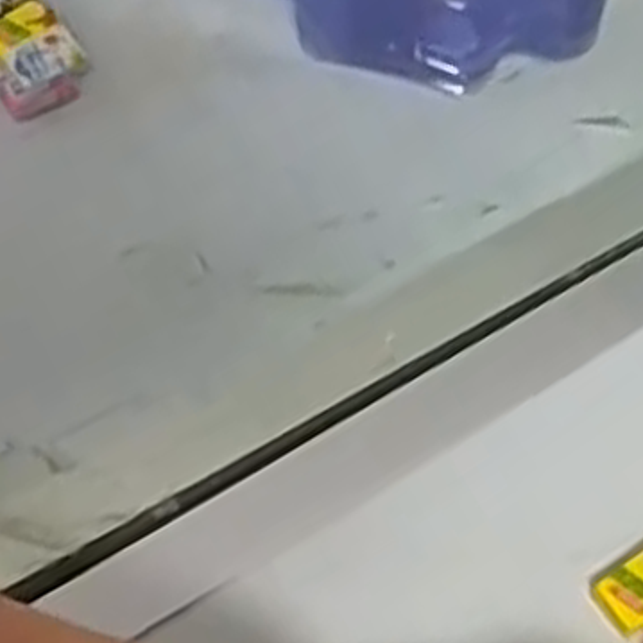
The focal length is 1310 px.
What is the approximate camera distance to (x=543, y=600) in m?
0.378

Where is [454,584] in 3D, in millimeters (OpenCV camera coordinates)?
(39, 76, 383)

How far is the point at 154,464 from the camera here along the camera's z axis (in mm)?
404

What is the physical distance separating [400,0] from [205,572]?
0.204m

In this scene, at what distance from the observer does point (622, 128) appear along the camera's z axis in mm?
470

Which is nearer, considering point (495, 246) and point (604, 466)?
point (604, 466)

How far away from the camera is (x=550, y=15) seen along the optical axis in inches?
17.91

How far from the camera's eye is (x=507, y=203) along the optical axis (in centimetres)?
45.4

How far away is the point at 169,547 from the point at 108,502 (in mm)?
23

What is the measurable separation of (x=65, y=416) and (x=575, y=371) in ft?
0.531

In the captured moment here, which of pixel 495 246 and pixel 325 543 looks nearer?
pixel 325 543

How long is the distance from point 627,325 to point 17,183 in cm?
21.6

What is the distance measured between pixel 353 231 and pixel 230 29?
4.08 inches

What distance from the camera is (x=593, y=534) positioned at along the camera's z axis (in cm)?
38.7

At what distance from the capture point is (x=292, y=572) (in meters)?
0.387

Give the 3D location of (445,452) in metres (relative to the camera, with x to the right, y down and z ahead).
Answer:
(0.038, 0.040, 0.405)

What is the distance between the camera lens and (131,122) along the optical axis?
1.548 feet

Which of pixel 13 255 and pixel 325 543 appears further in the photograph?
pixel 13 255

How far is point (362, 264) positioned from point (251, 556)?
0.354 feet

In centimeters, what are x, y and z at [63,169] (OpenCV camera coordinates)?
(-9.1, -5.4, 46.3)

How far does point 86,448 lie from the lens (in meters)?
0.408
